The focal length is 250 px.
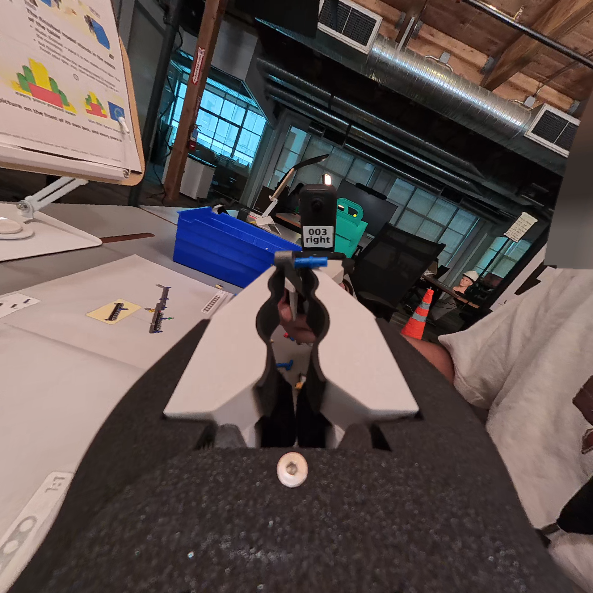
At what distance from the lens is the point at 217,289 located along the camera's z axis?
477 millimetres

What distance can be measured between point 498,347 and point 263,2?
96.2cm

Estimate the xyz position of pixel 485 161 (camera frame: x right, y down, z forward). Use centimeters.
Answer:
(357.7, -255.5, 470.4)

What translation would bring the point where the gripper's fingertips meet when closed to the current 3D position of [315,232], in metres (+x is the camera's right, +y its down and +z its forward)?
(0.025, -0.068, 0.169)

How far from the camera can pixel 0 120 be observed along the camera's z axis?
0.841 ft

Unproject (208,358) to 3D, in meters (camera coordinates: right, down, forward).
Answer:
(-0.028, 0.020, 0.079)

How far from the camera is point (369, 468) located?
50 mm

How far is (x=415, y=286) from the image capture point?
4.921 metres

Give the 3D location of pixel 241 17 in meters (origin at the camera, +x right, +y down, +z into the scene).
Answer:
(-0.916, -4.667, 4.156)

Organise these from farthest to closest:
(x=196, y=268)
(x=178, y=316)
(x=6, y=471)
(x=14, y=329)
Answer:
(x=196, y=268) → (x=178, y=316) → (x=14, y=329) → (x=6, y=471)

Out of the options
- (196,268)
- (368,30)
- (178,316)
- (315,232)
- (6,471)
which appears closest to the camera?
(6,471)

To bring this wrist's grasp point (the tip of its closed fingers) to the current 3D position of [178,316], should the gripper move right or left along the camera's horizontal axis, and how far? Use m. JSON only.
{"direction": "left", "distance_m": 0.168}

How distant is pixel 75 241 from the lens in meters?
0.415

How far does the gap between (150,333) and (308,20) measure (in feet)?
2.821

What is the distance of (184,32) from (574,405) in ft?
22.819

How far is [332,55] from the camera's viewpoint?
119.06 inches

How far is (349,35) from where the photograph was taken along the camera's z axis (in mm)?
2723

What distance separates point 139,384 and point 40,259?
0.414 metres

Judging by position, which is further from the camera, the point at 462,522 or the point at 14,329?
the point at 14,329

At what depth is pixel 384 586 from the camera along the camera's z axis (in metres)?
0.037

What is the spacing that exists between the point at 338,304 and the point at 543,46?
13.182 feet

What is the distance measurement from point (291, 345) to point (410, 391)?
0.356 m

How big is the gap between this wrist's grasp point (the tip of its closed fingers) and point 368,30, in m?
3.861

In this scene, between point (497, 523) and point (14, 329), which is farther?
point (14, 329)

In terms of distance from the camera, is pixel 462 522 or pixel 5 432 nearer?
pixel 462 522

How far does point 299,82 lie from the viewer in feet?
15.802

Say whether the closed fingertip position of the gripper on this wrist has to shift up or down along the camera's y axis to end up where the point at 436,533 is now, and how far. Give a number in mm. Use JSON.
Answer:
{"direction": "down", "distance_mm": 54}
